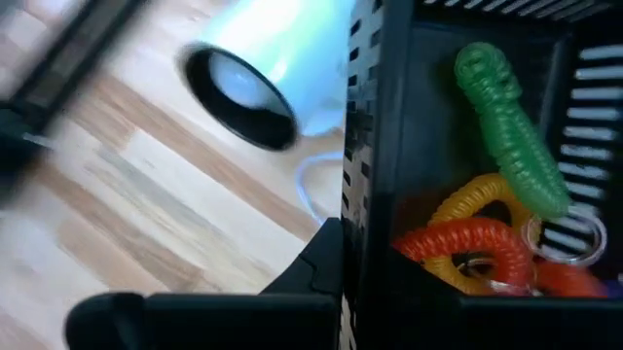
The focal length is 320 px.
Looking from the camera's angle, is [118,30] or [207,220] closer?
[207,220]

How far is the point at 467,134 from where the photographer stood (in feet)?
0.464

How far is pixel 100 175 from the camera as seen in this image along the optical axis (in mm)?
406

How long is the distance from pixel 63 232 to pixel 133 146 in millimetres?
139

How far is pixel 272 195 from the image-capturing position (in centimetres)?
37.1

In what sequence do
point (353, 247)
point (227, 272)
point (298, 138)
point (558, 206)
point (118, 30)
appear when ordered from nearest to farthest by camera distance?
1. point (353, 247)
2. point (558, 206)
3. point (298, 138)
4. point (227, 272)
5. point (118, 30)

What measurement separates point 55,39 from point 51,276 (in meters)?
0.320

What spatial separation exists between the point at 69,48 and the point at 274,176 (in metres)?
0.345

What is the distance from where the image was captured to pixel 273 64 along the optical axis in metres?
0.209

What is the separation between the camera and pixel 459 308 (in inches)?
1.40

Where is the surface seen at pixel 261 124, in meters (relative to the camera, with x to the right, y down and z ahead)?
(-0.048, -0.049, 0.301)

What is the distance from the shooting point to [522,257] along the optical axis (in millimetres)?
125

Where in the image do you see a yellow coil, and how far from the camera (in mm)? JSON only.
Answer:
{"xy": [478, 198], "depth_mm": 133}

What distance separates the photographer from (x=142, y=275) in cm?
37.2

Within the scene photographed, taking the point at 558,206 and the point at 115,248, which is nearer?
the point at 558,206

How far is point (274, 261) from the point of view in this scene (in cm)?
35.6

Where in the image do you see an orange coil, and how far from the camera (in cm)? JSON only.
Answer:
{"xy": [467, 242], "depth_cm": 12.5}

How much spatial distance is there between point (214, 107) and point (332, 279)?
258 millimetres

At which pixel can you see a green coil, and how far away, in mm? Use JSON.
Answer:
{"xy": [511, 131], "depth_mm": 130}

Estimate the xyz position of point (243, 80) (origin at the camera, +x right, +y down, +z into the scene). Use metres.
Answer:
(-0.053, -0.074, 0.245)
